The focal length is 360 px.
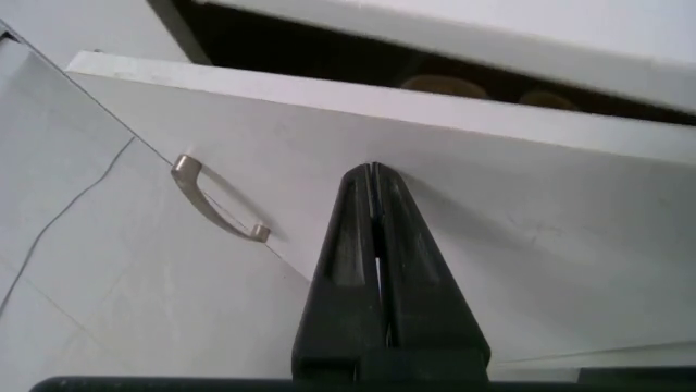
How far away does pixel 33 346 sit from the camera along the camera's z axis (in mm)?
1077

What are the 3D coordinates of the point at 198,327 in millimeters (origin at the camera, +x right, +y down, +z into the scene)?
(-417, 375, 1011)

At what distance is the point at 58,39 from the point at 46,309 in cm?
117.8

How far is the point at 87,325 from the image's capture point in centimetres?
107.6

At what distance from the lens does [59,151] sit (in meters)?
1.399

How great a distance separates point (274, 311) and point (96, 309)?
0.577m

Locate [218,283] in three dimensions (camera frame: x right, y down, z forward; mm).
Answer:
(-376, 261, 1052)

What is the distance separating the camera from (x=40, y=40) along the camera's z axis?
33.5 centimetres

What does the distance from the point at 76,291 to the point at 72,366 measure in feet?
0.733

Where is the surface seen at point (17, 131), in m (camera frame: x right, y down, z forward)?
(-1.367, -0.264, 1.492)

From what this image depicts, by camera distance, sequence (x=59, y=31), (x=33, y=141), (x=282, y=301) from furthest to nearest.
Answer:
(x=33, y=141) → (x=282, y=301) → (x=59, y=31)

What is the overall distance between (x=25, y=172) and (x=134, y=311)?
81.5 cm

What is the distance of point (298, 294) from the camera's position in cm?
99.5

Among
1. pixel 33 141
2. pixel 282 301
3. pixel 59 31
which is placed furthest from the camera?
pixel 33 141

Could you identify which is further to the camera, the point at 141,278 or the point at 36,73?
the point at 36,73

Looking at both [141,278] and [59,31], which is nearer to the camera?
[59,31]

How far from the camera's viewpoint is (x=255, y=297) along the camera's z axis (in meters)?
1.014

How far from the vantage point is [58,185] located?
1.330 meters

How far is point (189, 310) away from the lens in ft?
3.393

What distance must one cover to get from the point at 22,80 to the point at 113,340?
4.473ft

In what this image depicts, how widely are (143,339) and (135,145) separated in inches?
27.66

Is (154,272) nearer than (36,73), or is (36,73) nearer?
(154,272)

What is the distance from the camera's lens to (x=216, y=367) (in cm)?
95.4
